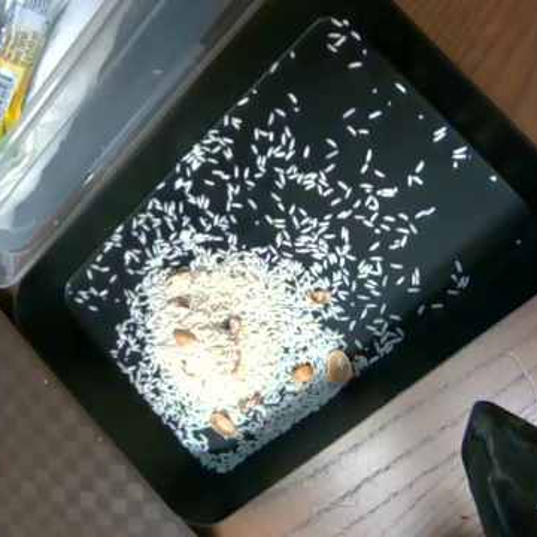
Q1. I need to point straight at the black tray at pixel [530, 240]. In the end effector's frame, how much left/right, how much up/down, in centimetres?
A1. The gripper should go 16 centimetres right and 2 centimetres down.

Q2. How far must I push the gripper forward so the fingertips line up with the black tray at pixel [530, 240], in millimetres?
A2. Approx. 161 millimetres.

